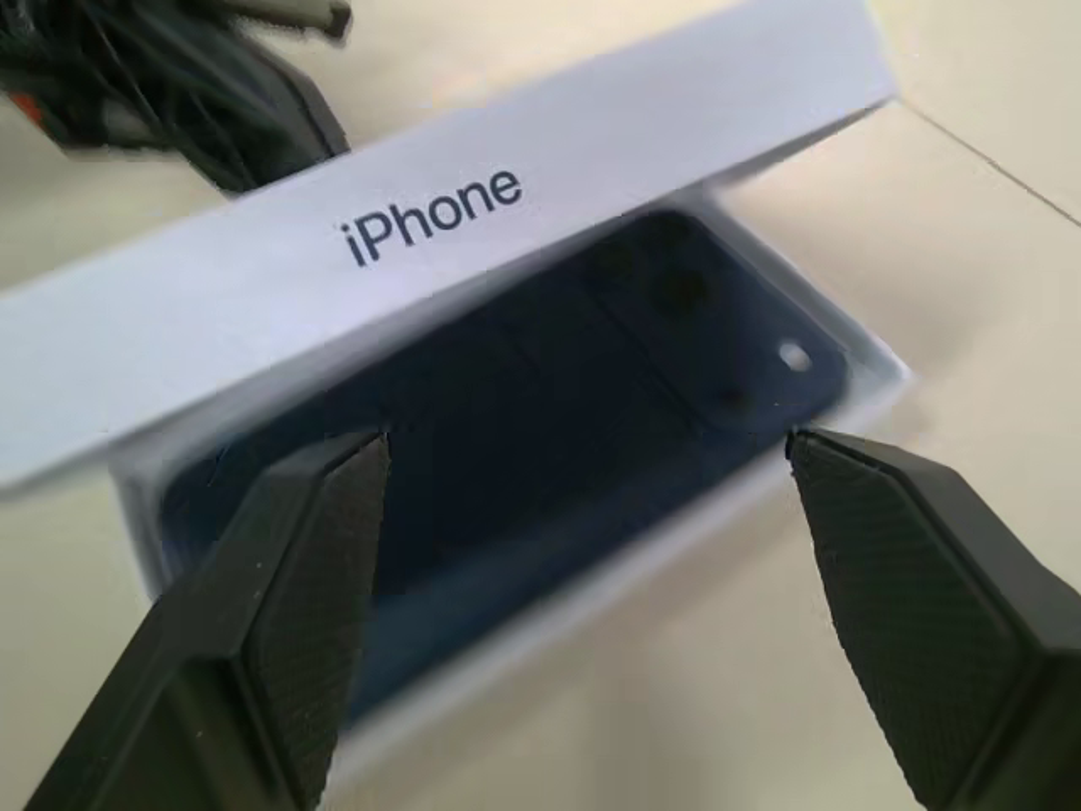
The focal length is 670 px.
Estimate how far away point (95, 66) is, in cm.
14.0
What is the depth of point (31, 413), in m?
0.102
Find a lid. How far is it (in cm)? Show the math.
Pixel: (156, 325)
Edge pixels: (389, 139), (450, 289)
Size in pixels = √((450 − 389)² + (289 − 139)²) = 162 px
True size ≈ 2.6 cm
Depth = focal length × true size ÷ size in pixels = 670 × 2.6 ÷ 162 = 10.8 cm
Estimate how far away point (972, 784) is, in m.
0.063
